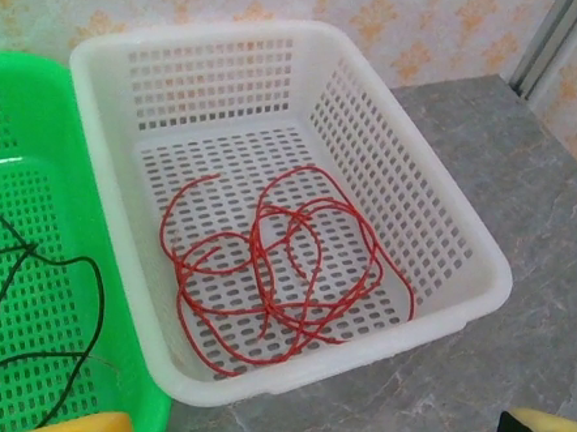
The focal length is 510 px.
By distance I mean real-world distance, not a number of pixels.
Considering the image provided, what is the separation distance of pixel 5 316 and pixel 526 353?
17.28 inches

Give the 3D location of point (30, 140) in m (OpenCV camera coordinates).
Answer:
(-0.237, -0.069, 0.481)

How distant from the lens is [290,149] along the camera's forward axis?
555 mm

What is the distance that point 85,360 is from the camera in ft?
1.252

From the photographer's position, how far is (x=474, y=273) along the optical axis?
0.386m

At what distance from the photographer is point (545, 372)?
44.1cm

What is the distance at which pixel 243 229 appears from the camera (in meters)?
0.479

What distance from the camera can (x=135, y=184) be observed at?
0.455 metres

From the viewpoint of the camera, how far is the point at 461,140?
62.1 centimetres

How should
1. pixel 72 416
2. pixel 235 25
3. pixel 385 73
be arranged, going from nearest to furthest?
pixel 72 416 < pixel 235 25 < pixel 385 73

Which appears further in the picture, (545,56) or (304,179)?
(545,56)

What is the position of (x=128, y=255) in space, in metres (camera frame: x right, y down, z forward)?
(-0.102, 0.025, 0.331)

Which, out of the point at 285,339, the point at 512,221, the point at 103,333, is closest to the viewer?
the point at 103,333

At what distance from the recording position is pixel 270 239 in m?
0.476

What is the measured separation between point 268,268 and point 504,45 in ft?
1.548

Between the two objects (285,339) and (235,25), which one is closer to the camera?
(285,339)

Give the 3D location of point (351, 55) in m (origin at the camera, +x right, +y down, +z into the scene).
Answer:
(0.062, -0.156, 0.508)

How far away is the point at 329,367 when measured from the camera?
0.303m

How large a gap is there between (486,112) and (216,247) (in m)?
0.412

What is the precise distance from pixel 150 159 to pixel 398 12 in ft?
1.040

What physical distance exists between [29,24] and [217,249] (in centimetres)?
24.4

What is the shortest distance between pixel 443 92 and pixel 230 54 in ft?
1.003

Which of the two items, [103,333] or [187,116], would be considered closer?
[103,333]
